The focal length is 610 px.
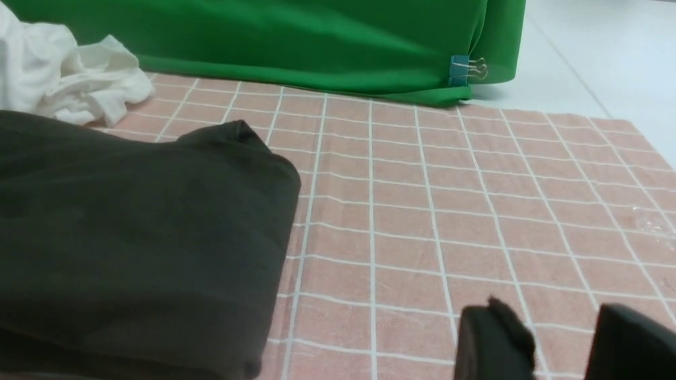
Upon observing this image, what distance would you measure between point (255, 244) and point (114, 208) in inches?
3.30

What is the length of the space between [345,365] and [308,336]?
0.028m

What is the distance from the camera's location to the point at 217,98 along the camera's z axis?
0.627 m

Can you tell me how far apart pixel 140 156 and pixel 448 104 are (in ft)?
1.248

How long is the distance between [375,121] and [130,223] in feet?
1.083

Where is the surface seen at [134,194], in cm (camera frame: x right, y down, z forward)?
(-12.1, 0.3, 35.9)

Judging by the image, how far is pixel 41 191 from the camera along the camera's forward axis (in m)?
0.351

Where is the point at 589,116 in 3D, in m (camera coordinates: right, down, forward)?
(0.283, -0.083, 0.695)

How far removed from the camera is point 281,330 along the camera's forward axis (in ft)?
1.108

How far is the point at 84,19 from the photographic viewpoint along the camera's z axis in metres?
0.653

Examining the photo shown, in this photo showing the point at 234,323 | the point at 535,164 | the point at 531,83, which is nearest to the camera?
the point at 234,323

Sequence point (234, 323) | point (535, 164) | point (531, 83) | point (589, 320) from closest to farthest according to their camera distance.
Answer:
point (234, 323)
point (589, 320)
point (535, 164)
point (531, 83)

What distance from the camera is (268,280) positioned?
319 mm

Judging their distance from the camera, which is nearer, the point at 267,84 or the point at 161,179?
the point at 161,179

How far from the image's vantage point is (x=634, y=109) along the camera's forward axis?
0.727 m

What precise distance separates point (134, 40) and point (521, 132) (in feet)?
1.396

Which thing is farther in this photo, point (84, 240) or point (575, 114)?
point (575, 114)

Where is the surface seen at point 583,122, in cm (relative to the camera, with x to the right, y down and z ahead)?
(26.3, -7.3, 65.8)

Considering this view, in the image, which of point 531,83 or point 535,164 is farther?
point 531,83

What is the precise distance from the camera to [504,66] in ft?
2.361

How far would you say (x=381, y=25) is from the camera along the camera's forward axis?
662 millimetres

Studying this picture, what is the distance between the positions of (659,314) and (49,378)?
351 millimetres

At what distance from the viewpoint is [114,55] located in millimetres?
566
